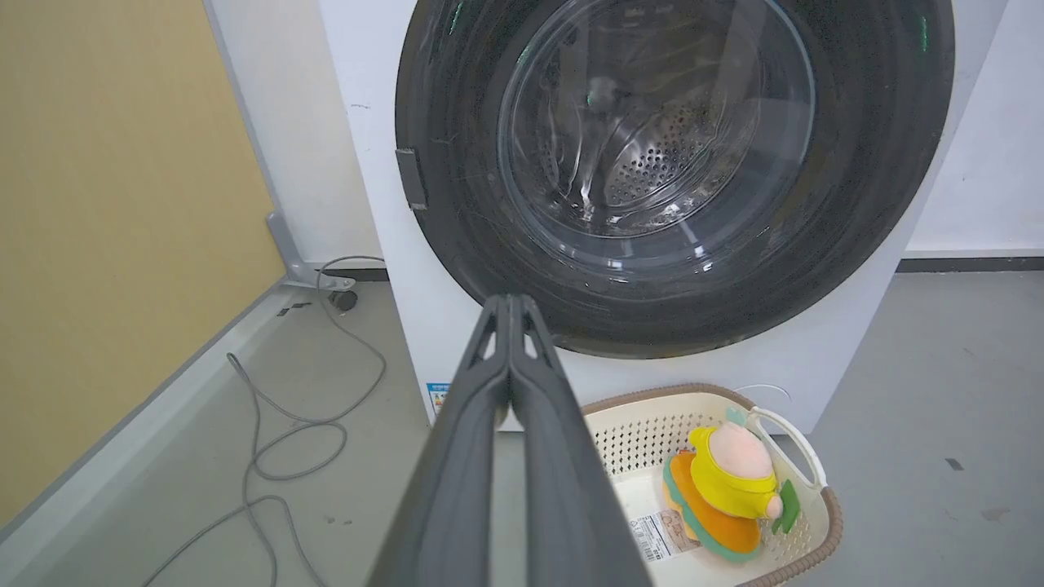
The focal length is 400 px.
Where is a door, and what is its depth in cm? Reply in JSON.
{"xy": [457, 236], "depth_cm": 43.7}
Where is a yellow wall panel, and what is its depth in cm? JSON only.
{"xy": [105, 204], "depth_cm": 63.9}
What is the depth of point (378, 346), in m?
0.930
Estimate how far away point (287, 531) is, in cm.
58.3
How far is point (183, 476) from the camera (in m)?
0.677
